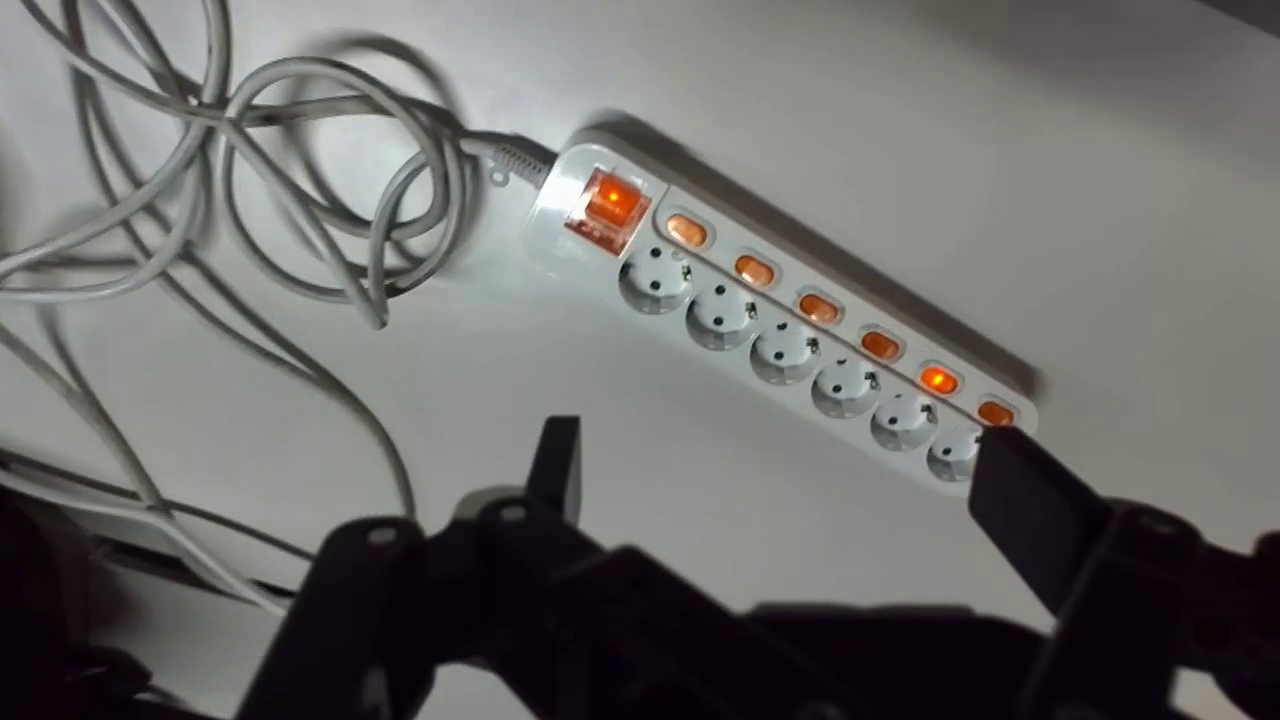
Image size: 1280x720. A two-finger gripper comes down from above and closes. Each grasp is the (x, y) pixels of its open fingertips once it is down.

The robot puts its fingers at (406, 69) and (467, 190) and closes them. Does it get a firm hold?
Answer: No

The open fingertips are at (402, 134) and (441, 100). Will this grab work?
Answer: Yes

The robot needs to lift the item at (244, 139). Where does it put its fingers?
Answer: [[358, 320], [377, 185]]

